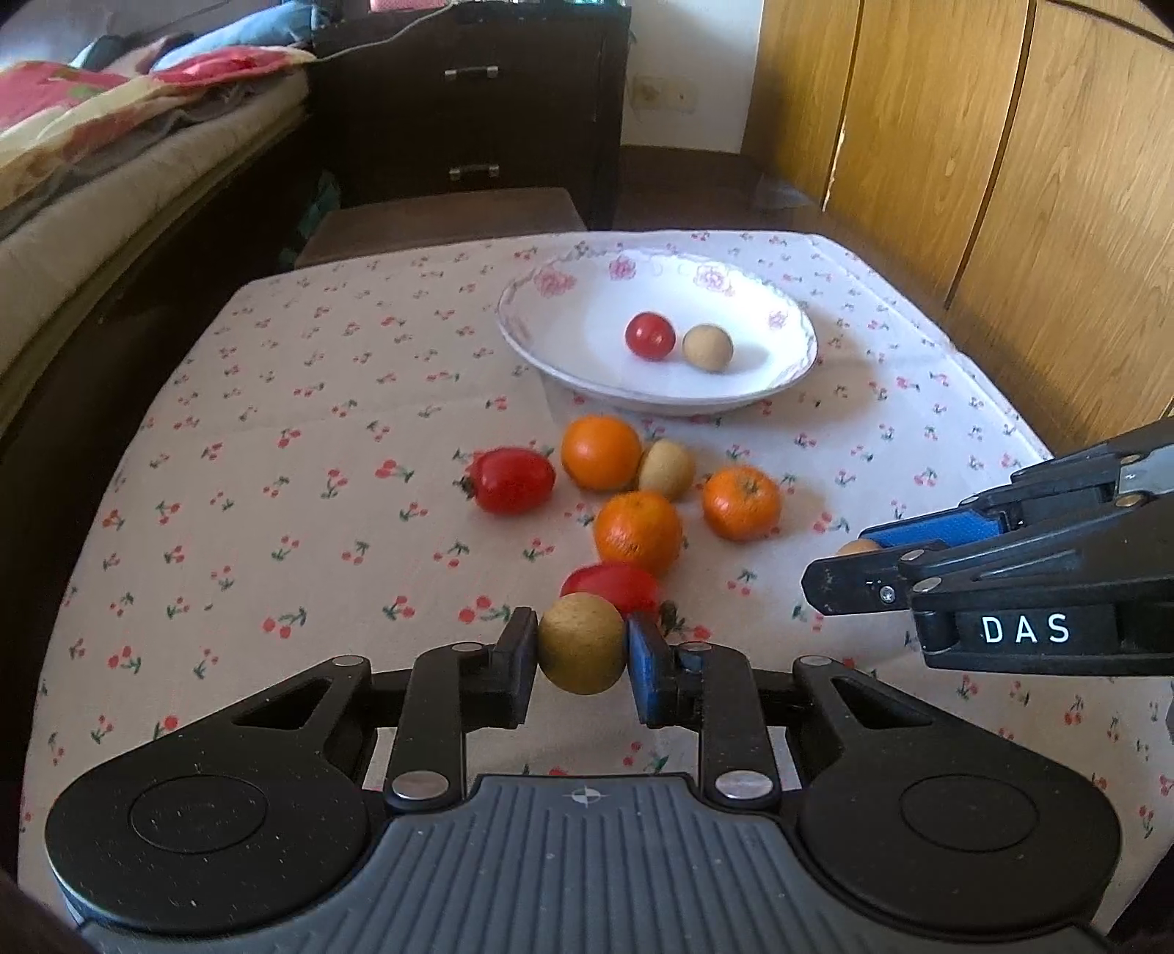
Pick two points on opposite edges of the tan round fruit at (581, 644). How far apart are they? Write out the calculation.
True size ~ 2.7 cm
Edges: (581, 592), (581, 694)
Apparent size = 694 - 592 = 102 px
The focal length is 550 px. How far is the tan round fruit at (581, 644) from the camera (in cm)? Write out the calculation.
Depth = focal length * true size / apparent size = 550 * 2.7 / 102 = 14.6 cm
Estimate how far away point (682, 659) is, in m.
0.11
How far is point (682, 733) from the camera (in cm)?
17.0
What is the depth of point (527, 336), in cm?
29.5
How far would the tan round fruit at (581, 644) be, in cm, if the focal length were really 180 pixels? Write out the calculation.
Depth = focal length * true size / apparent size = 180 * 2.7 / 102 = 4.8 cm
